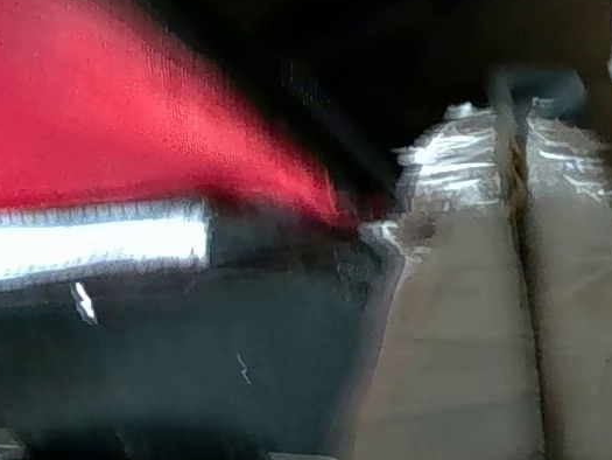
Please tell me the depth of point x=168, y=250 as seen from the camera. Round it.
The depth is 23 centimeters.
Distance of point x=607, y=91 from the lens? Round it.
The camera is 31 centimeters from point x=607, y=91.
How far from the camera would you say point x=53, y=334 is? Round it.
Around 29 centimeters.
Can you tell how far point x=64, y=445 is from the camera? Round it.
That's 30 centimeters.
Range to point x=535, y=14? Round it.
Somewhere near 32 centimeters.
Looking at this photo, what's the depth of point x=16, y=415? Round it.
It's about 31 centimeters away.
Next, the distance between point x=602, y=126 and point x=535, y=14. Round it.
They're about 6 centimeters apart.
